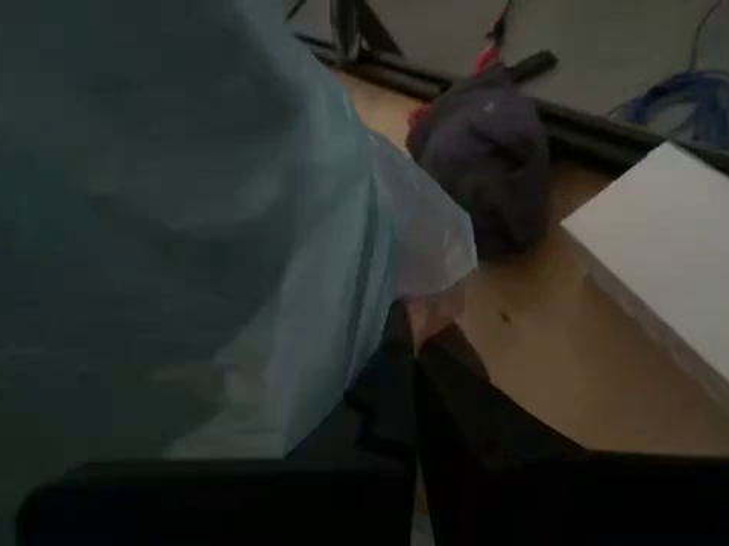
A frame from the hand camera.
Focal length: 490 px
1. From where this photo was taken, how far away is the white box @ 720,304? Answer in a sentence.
The z-distance from the camera to the white box @ 720,304 is 15.7 centimeters.
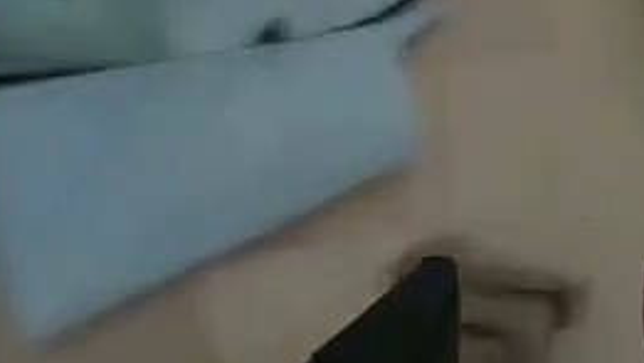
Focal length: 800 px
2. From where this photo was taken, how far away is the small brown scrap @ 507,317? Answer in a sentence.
The z-distance from the camera to the small brown scrap @ 507,317 is 16.4 centimeters.
